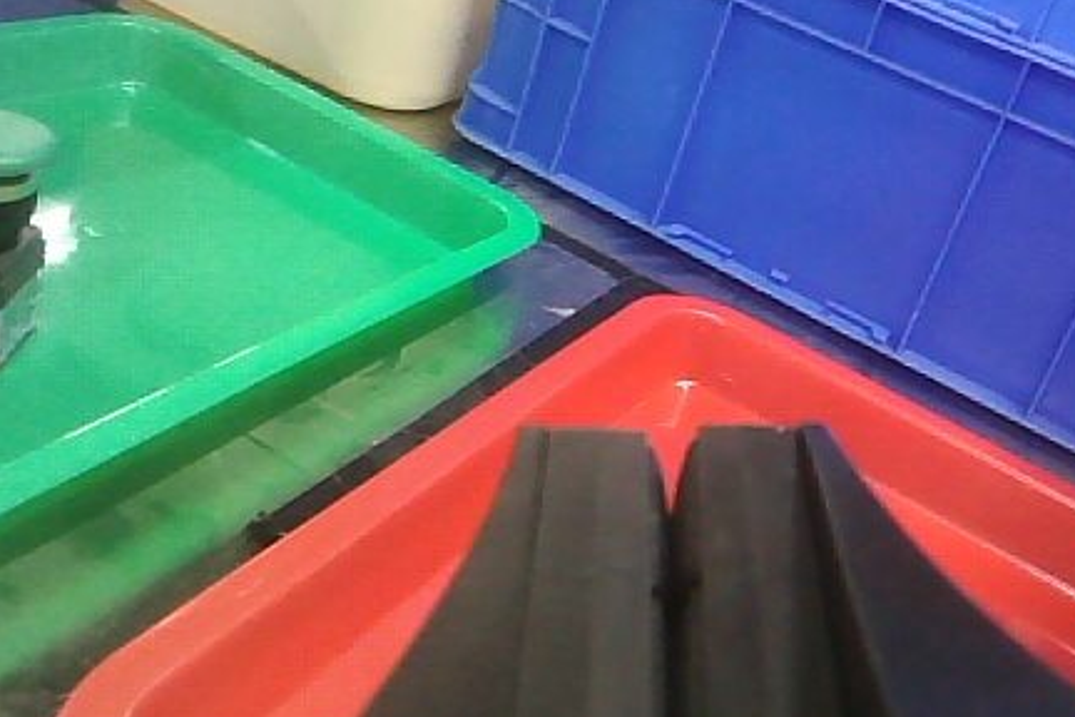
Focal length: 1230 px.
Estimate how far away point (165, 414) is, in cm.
35.5
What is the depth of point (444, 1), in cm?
65.9
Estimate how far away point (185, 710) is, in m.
0.28
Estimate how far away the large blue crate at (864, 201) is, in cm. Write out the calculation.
True size ≈ 16.1 cm
Edge pixels: (816, 316), (946, 12)
Apparent size = √((946 - 816)² + (316 - 12)²) = 331 px
Depth = focal length · true size / apparent size = 1230 · 16.1 / 331 = 59.8 cm
